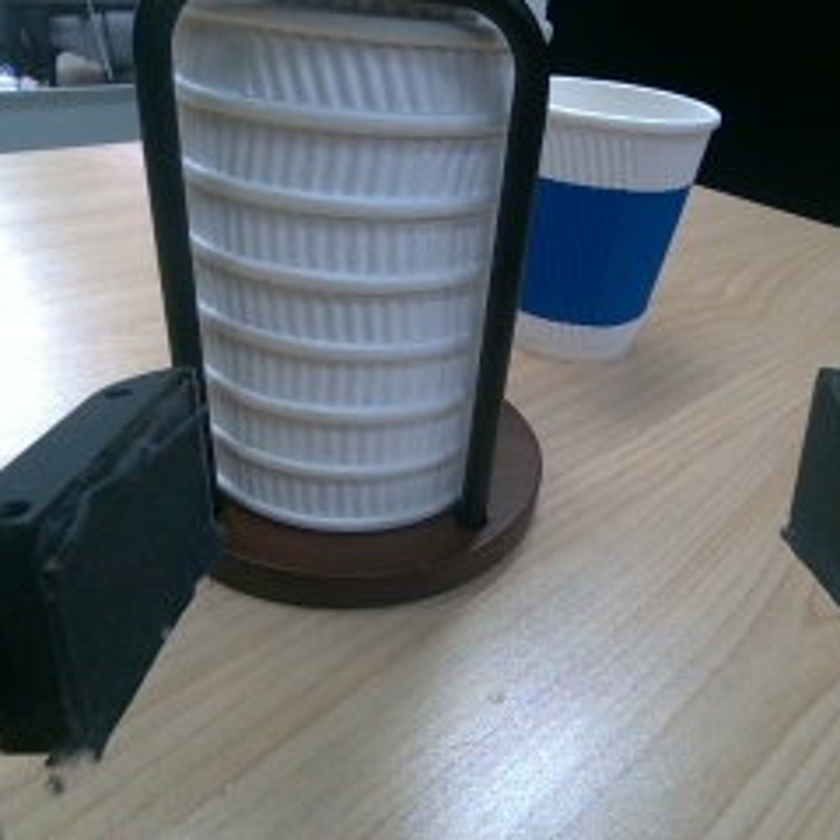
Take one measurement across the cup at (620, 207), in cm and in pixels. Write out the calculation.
True size ~ 10.5 cm
Endpoints: (599, 357), (637, 90)
Size in the image = sqrt((637 - 599)**2 + (357 - 90)**2) = 270 px
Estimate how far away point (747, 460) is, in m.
0.243
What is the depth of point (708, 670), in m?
0.168
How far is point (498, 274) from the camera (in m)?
0.151
